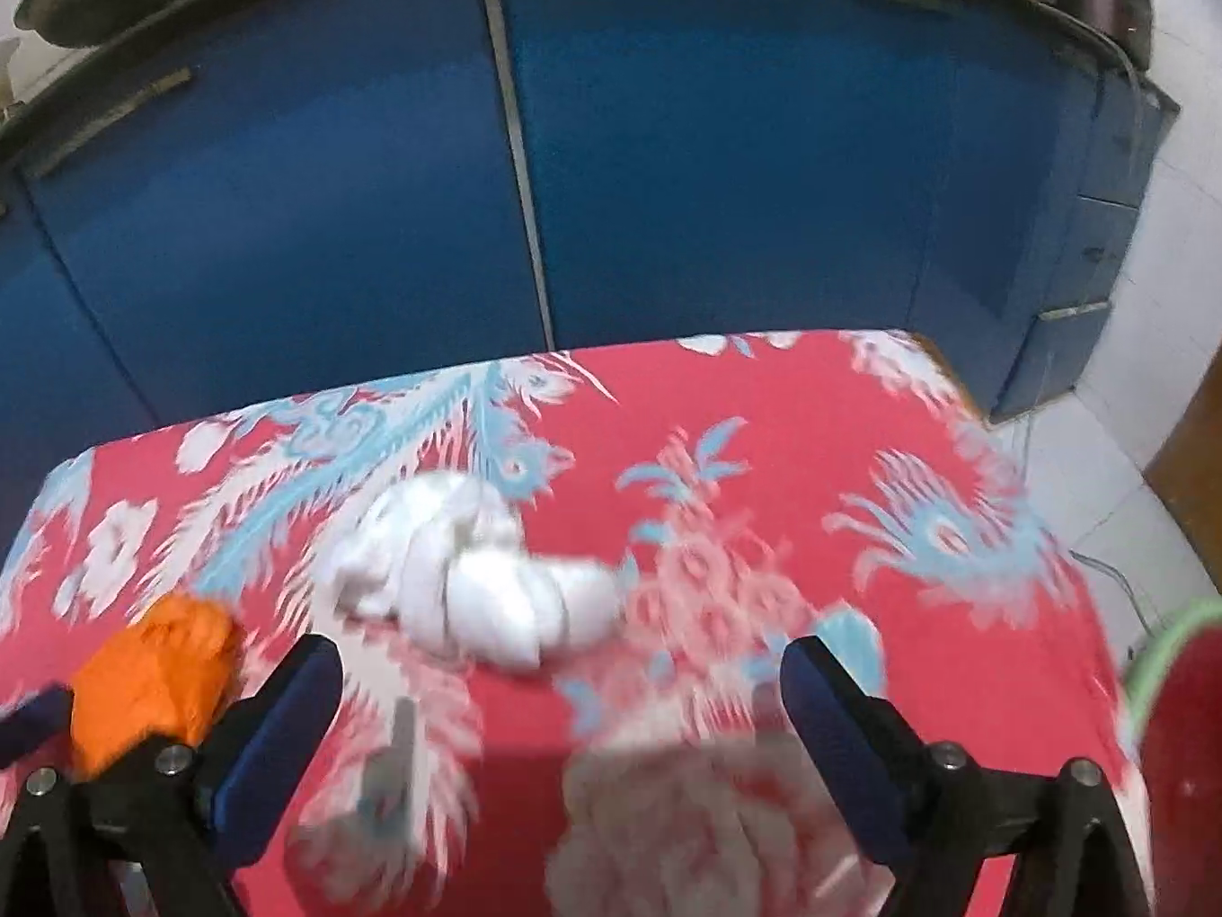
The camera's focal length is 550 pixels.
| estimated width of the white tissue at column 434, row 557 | 4.8 centimetres |
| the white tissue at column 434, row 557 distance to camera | 13.8 centimetres |
